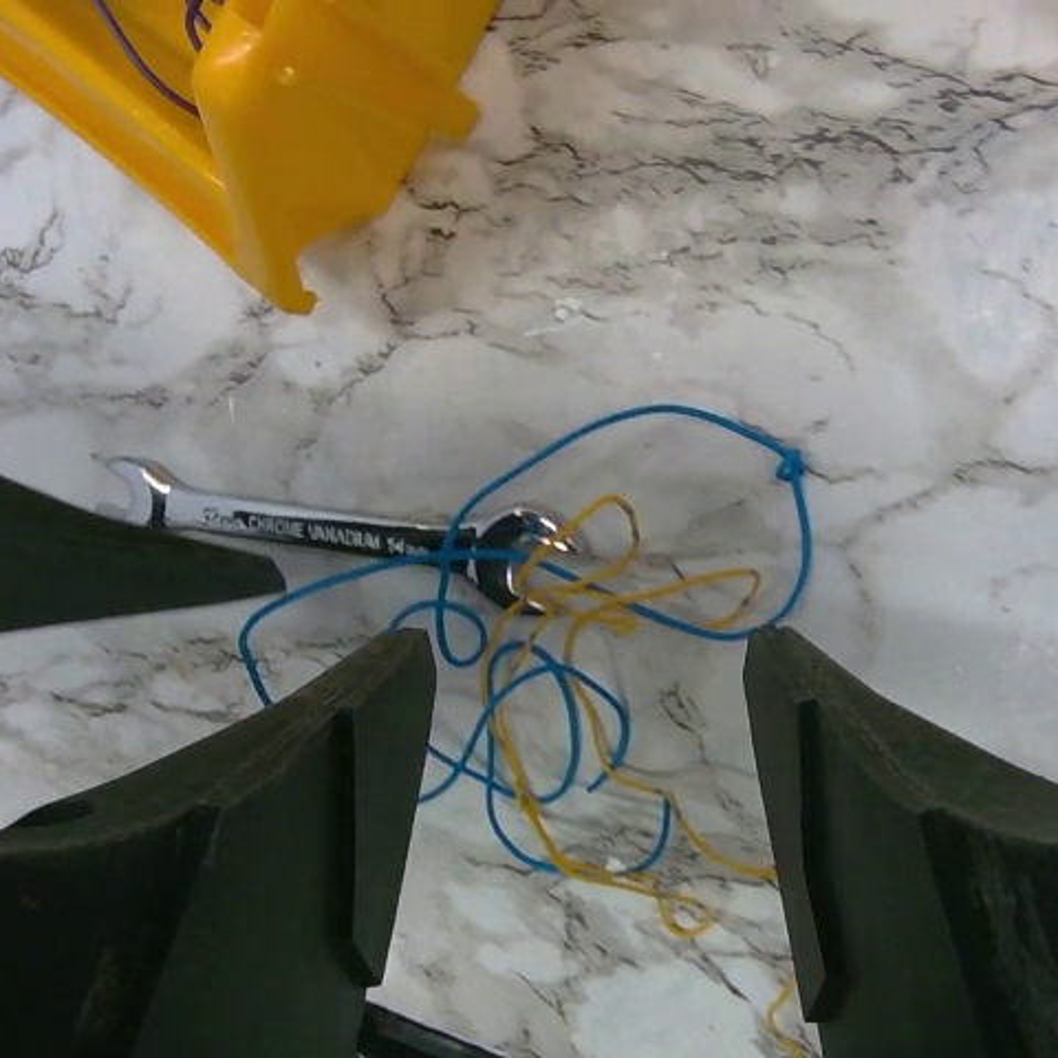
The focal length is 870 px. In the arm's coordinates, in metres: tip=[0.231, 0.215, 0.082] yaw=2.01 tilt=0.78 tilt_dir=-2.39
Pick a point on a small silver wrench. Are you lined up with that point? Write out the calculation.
Small silver wrench: pixel (164, 501)
Where the gripper would land if lowered vertically: (677, 575)
Offset right in the picture ~ -0.150 m
Offset up in the picture ~ 0.016 m
Picture right, in the arm's axes = (cos(yaw), sin(yaw)) = (cos(2.01), sin(2.01)) = (-0.425, 0.905)
Picture up, in the arm's axes = (-sin(yaw), cos(yaw)) = (-0.905, -0.425)
Move = offset right * picture right + offset up * picture up = -0.150 * (-0.425, 0.905) + 0.016 * (-0.905, -0.425) = (0.049, -0.143) m
Target = tip + move = (0.231, 0.215) + (0.049, -0.143) = (0.280, 0.072) m
Distance to move = sqrt(0.049**2 + (-0.143)**2) = 0.151 m
Lined up (within 0.02 m)? 0.151 >= 0.02, so no
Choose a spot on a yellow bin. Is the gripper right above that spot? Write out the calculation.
Yellow bin: pixel (281, 133)
Where the gripper would land if lowered vertically: (677, 575)
Offset right in the picture ~ -0.055 m
Offset up in the picture ~ 0.090 m
Picture right, in the arm's axes = (cos(yaw), sin(yaw)) = (cos(2.01), sin(2.01)) = (-0.425, 0.905)
Picture up, in the arm's axes = (-sin(yaw), cos(yaw)) = (-0.905, -0.425)
Move = offset right * picture right + offset up * picture up = -0.055 * (-0.425, 0.905) + 0.090 * (-0.905, -0.425) = (-0.058, -0.088) m
Target = tip + move = (0.231, 0.215) + (-0.058, -0.088) = (0.173, 0.127) m
Distance to move = sqrt((-0.058)**2 + (-0.088)**2) = 0.105 m
Lined up (within 0.02 m)? 0.105 >= 0.02, so no
